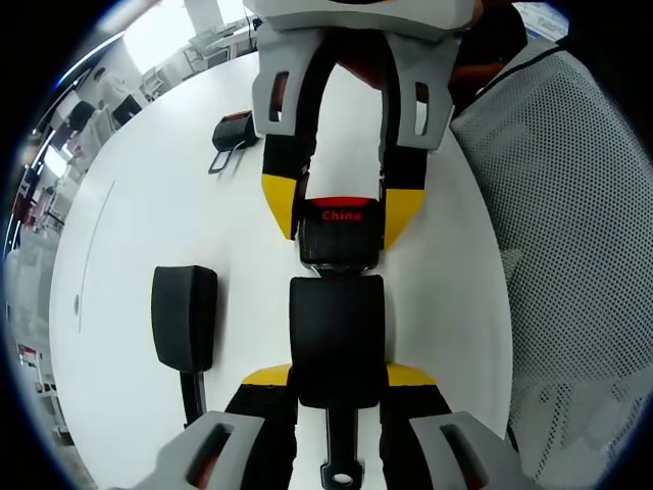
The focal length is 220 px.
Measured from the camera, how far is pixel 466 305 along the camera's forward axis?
127mm

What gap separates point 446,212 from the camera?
0.149m

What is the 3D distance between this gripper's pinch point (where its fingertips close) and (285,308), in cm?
4.9

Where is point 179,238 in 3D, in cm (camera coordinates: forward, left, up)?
(15.8, 14.1, 1.8)

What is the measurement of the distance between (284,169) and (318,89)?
0.048 metres

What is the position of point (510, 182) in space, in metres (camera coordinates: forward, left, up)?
(0.137, -0.155, 0.068)

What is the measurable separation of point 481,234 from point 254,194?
0.185 meters

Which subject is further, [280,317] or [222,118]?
[222,118]

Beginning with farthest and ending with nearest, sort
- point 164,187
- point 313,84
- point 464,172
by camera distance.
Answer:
point 164,187, point 464,172, point 313,84

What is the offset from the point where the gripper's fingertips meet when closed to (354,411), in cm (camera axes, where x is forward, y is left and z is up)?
(-1.7, -0.7, -2.7)

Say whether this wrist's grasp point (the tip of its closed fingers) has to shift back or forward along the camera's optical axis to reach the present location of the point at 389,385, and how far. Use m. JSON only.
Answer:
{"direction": "back", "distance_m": 0.038}

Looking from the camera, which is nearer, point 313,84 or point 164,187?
point 313,84

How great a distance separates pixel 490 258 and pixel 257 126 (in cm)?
17.8

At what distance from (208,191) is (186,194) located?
0.031m

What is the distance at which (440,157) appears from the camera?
16.6 centimetres

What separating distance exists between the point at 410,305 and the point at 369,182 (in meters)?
0.097

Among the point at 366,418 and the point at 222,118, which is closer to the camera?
the point at 366,418

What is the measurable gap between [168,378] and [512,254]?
0.308 metres

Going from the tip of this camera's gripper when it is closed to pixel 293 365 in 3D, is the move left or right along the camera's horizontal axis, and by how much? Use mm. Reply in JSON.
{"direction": "left", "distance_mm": 25}

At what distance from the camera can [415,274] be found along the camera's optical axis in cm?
13.6

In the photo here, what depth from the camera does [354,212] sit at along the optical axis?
0.124m

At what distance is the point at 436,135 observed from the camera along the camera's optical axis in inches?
3.38

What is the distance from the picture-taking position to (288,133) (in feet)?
0.303

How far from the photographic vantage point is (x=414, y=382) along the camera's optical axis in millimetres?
76

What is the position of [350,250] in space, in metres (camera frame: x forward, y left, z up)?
(0.122, -0.008, 0.004)

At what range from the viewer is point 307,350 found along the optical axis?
0.324 feet

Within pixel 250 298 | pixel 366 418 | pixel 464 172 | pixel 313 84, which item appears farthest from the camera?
pixel 464 172
